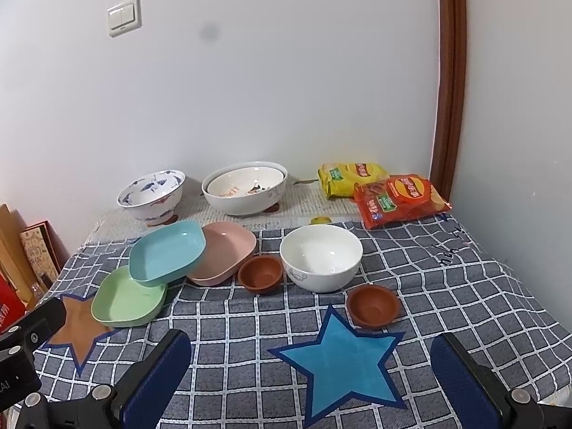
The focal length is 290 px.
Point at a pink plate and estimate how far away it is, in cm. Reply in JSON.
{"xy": [224, 257], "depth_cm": 49.6}
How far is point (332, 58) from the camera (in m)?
0.572
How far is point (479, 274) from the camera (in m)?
0.434
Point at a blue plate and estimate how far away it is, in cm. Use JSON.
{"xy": [167, 251], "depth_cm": 46.8}
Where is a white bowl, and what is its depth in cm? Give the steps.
Location: (321, 262)
Edges: (279, 245), (358, 269)
Size in pixels = sqrt((358 - 279)^2 + (269 - 245)^2) = 83 px
True size ≈ 12.5 cm
Distance = focal length * true size / size in pixels = 290 * 12.5 / 83 = 43.7 cm
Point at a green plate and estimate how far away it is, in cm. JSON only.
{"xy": [128, 296], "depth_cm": 42.4}
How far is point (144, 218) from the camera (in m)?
0.570
